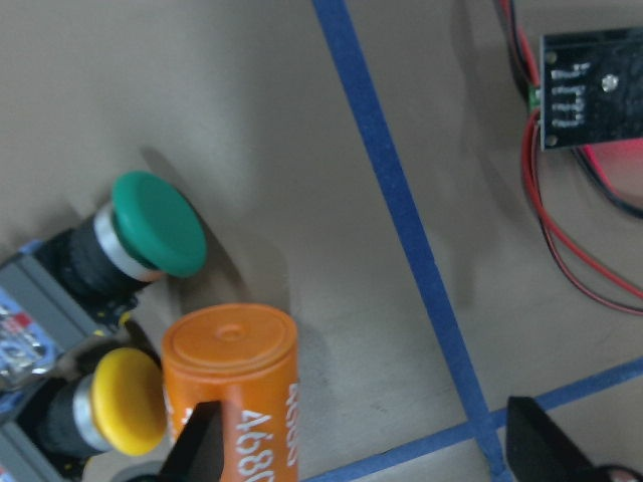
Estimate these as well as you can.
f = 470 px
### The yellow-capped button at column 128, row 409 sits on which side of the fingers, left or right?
left

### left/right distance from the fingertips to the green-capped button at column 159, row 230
64 mm to the left

